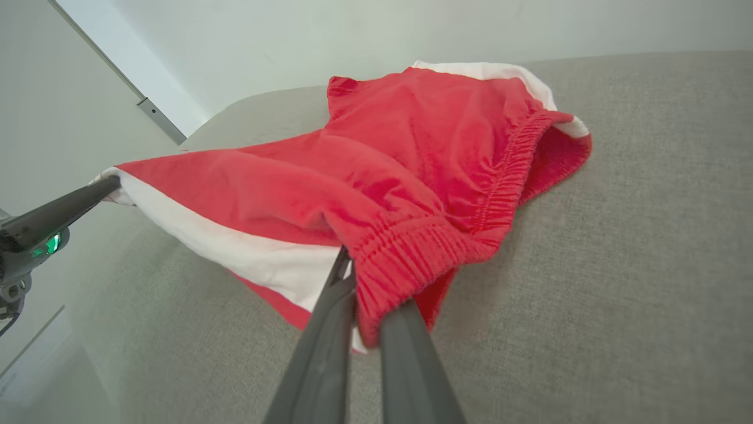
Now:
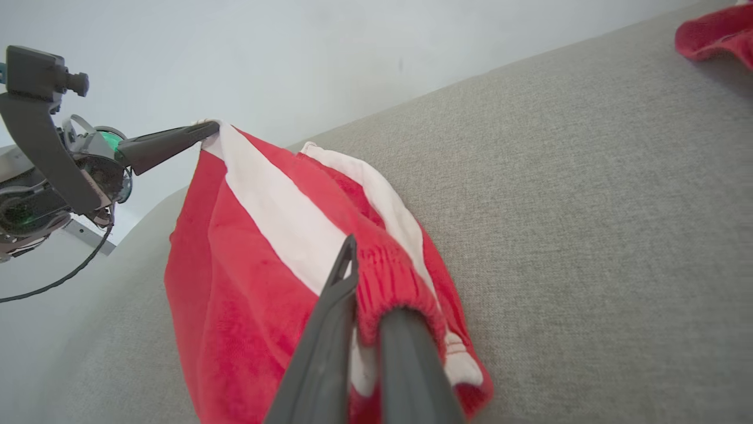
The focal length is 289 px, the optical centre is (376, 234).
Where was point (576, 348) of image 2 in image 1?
[642, 409]
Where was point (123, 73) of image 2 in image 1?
out of view
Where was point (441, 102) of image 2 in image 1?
[562, 82]
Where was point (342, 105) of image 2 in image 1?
[439, 49]
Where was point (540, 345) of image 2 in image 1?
[606, 394]
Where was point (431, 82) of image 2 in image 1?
[548, 45]
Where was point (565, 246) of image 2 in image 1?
[666, 304]
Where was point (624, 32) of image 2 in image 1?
out of view
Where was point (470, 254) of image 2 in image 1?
[558, 277]
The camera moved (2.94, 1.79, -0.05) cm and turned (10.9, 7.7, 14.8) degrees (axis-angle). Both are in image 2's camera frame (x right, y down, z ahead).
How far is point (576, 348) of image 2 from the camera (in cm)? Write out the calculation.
In image 1: (642, 409)
Lens distortion: too large to triangulate
Depth ~ 11.0 cm
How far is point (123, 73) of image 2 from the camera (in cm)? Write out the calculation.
In image 1: out of view, so can't triangulate
Depth ~ 58.9 cm
